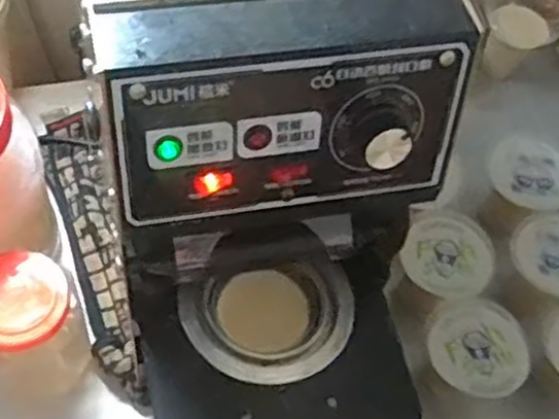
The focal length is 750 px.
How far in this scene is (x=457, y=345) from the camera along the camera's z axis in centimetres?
67.0

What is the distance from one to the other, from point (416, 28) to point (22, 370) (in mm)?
463

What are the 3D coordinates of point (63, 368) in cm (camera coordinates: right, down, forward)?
(-20.3, 14.9, 67.6)

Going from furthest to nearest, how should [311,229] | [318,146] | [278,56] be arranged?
[311,229]
[318,146]
[278,56]

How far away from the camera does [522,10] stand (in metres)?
0.938

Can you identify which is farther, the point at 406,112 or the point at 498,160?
the point at 498,160

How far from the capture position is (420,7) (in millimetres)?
423

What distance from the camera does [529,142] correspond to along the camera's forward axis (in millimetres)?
812

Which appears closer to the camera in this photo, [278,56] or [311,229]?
[278,56]

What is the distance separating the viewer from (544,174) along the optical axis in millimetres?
787

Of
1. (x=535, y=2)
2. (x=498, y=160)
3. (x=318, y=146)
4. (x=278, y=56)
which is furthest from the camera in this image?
(x=535, y=2)

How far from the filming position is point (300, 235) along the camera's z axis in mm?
542

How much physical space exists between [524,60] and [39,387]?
26.75 inches

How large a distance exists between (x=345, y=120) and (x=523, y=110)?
51.1 cm

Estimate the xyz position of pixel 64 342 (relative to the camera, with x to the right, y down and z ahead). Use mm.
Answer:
(-203, 125, 680)

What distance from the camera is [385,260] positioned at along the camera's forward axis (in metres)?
0.568

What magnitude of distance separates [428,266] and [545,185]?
166 mm

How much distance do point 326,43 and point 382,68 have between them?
1.33 inches

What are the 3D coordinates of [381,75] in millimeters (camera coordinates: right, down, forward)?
(53, -71, 419)

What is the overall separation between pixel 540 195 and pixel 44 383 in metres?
0.516

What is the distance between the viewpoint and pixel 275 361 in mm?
536

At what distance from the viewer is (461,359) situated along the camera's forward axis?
0.660 meters
